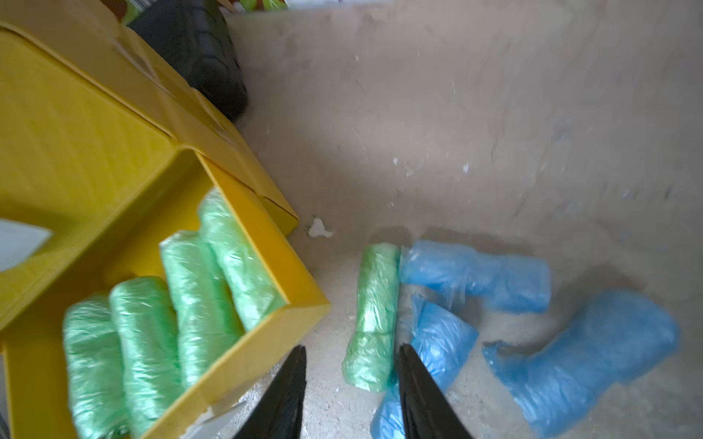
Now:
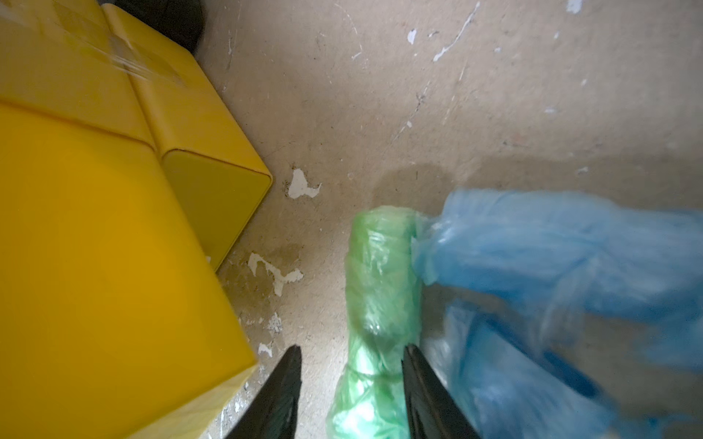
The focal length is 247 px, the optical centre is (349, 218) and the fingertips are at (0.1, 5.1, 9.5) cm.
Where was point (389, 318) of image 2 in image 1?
[384, 300]
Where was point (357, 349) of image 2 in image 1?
[364, 319]
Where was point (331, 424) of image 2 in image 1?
[344, 367]
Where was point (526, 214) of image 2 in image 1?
[446, 250]
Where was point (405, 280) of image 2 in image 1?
[393, 280]
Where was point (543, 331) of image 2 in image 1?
[451, 300]
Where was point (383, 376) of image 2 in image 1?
[378, 333]
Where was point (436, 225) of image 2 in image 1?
[410, 251]
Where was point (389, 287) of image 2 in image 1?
[385, 283]
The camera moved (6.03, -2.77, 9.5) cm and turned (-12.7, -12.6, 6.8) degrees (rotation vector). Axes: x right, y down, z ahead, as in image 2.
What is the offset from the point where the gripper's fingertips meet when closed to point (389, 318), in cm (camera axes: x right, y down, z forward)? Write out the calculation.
Match in image 1: (384, 300)
Lens distortion: small
With the camera's turn undone = (384, 300) rotated by (12.7, 12.6, -6.8) degrees = (446, 238)
Parallax in y = 238 - 318 = -80 px
Pixels from centre = 238 - 218 = 20 px
Depth = (focal length × move down - pixels from centre × move ahead) / parallax = (247 × (-2.77) - 20 × 9.5) / (-80) = (-684.19 - 190) / (-80) = -874.19 / (-80) = 10.9 cm
Right of the camera ≈ 1.7 cm
Down from the camera ≈ 4.1 cm
Offset = (right, down, depth) - fingertips = (1.7, 4.1, 10.9) - (0.1, 5.1, 9.5) = (1.6, -1.0, 1.4) cm
If I closed now, would that point be between the fingertips? no
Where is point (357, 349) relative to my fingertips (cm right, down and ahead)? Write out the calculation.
Match in image 1: (364, 319)
Lens distortion: small
With the camera's turn undone = (364, 319) rotated by (12.7, 12.6, -6.8) degrees = (426, 257)
Parallax in y = 257 - 349 = -92 px
Pixels from centre = 257 - 218 = 39 px
Depth = (focal length × move down - pixels from centre × move ahead) / parallax = (247 × (-2.77) - 39 × 9.5) / (-92) = (-684.19 - 370.5) / (-92) = -1054.69 / (-92) = 11.5 cm
Right of the camera ≈ 0.3 cm
Down from the camera ≈ 5.8 cm
Offset = (right, down, depth) - fingertips = (0.3, 5.8, 11.5) - (0.1, 5.1, 9.5) = (0.2, 0.7, 2.0) cm
If I closed now, would that point be between the fingertips? maybe
